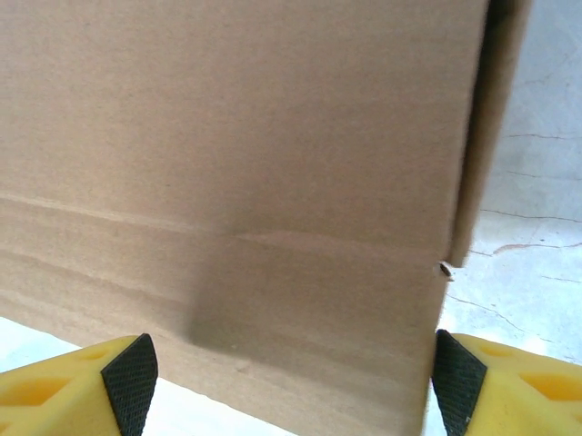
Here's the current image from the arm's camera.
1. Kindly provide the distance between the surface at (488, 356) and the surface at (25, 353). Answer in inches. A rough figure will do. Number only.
13
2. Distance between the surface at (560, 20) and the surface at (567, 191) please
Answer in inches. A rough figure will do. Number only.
2
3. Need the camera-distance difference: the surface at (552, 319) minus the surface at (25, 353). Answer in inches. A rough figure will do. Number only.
-6
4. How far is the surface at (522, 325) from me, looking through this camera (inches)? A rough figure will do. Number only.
5
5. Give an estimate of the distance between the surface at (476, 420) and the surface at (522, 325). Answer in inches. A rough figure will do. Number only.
3
